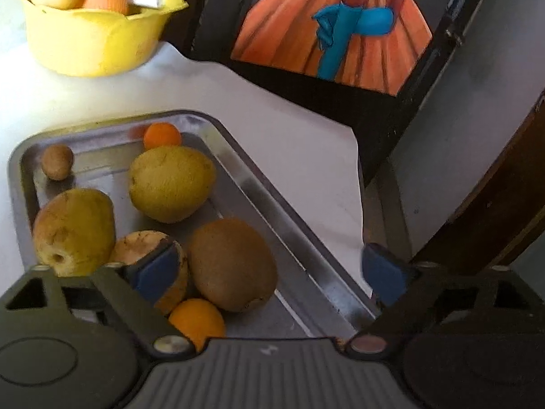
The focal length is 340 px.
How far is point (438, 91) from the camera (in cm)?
128.1
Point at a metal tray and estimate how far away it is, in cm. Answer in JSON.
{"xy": [318, 300], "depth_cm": 23.0}
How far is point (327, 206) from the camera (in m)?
0.328
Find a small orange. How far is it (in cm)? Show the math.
Location: (159, 135)
Edge pixels: (143, 137), (179, 132)
Size in pixels = √((179 − 143)² + (137 − 132)²) = 36 px
Physical size ≈ 3.1 cm
Depth = focal length × physical size / size in pixels = 340 × 3.1 / 36 = 29.3 cm
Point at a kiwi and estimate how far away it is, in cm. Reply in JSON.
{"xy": [233, 267], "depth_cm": 18.1}
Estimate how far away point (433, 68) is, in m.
1.025
